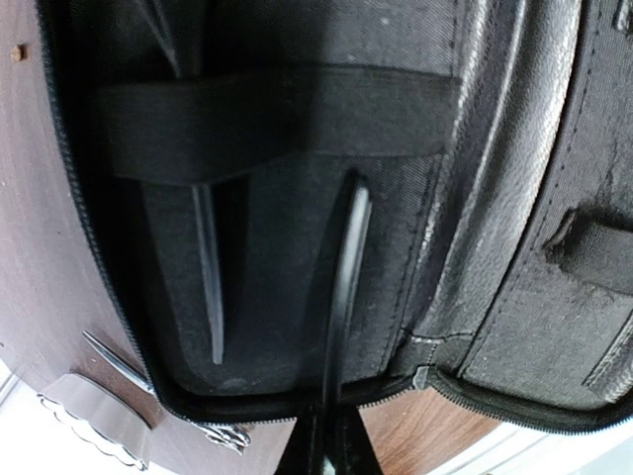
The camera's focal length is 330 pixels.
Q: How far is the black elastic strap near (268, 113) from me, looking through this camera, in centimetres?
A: Maybe 5.7 centimetres.
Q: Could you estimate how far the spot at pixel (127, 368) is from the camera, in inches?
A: Depth: 8.0 inches.
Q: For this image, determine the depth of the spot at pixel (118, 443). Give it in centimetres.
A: Looks like 22.6 centimetres.
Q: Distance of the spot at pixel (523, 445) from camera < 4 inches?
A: no
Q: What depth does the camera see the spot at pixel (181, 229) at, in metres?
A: Approximately 0.073 metres.
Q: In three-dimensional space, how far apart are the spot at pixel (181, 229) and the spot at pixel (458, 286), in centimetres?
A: About 8.1 centimetres.
